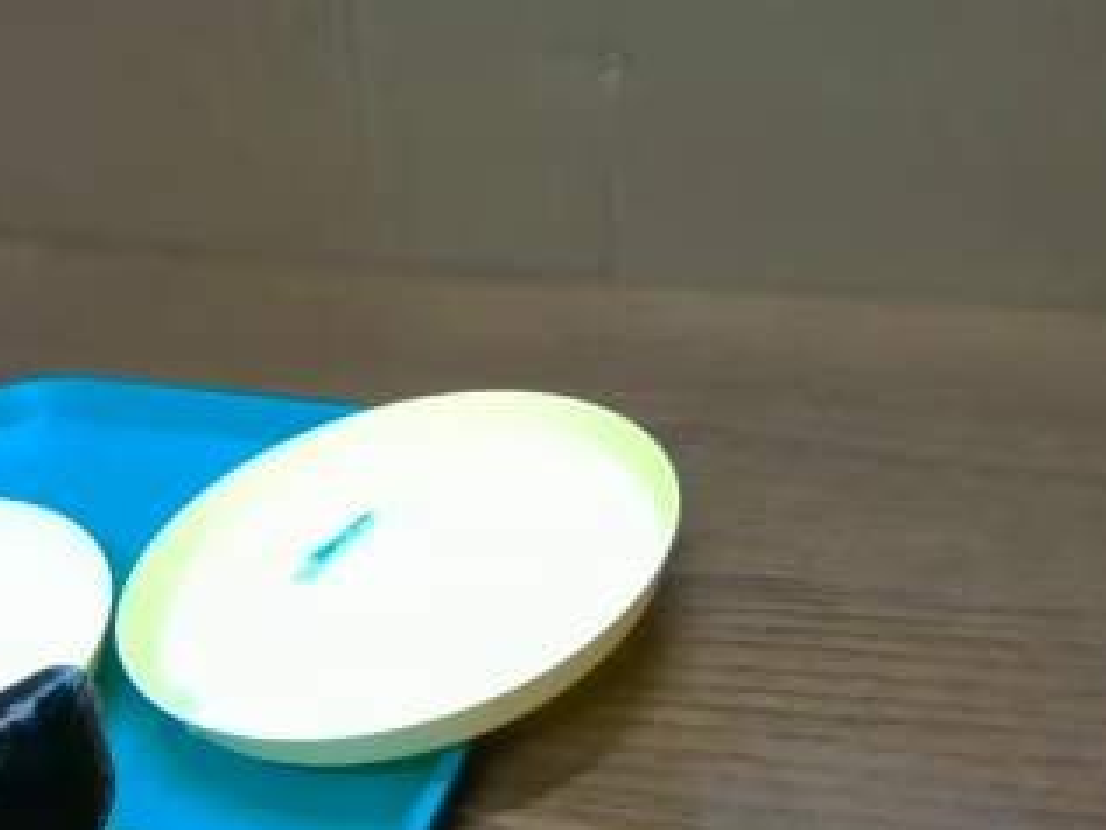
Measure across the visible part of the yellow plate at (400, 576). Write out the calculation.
True span ~ 17.8 cm
Edge pixels: (130, 671), (678, 488)
Span in pixels = sqrt((678 - 130)**2 + (671 - 488)**2) = 578 px
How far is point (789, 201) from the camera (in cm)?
61.6
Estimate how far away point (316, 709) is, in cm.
33.9
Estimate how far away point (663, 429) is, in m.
0.50
